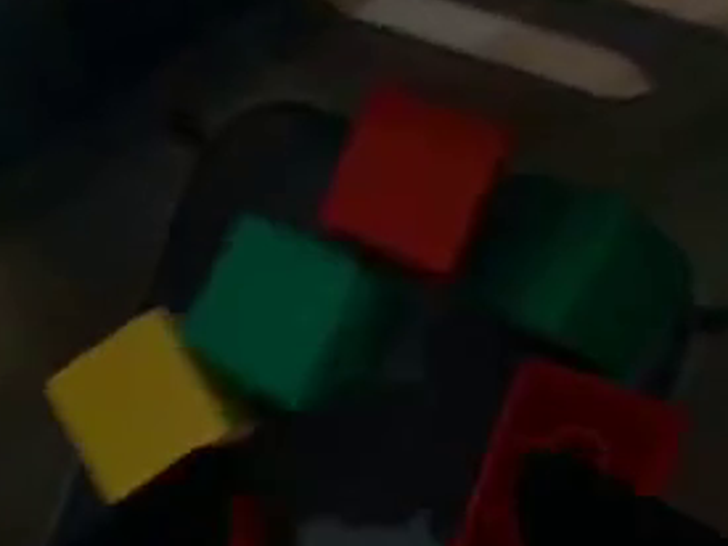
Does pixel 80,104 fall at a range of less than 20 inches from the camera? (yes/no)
Yes
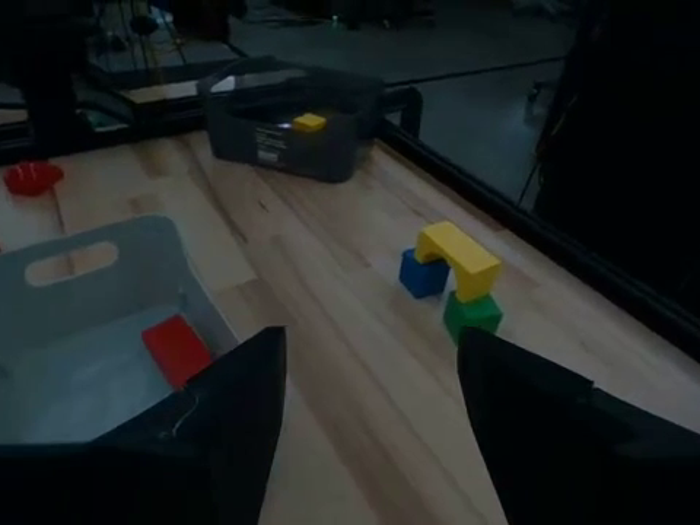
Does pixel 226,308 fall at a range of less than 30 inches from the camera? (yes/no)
Yes
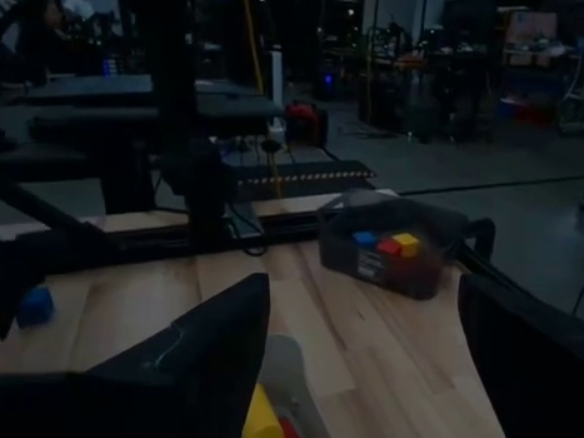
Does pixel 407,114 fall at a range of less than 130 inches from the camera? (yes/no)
No
